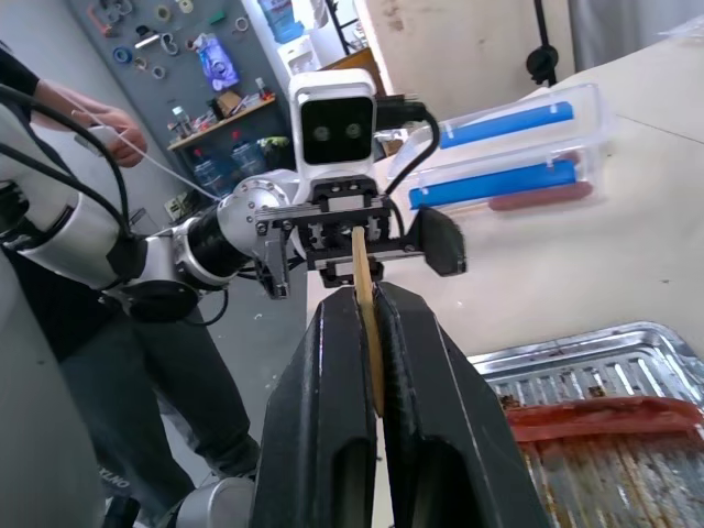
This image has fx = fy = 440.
which is nearer, the point at 152,310 or the point at 607,326 Answer: The point at 607,326.
I'd like to know which is nearer the camera: the point at 394,317 or the point at 623,459. Answer: The point at 394,317.
At what distance from the camera does the point at 332,230 appear in cm? Answer: 24.3cm.
What's the camera's distance to the point at 646,337 in cm? Answer: 25.6cm.
At what distance from the camera does the point at 270,257 appear in cm? Answer: 23.8cm.
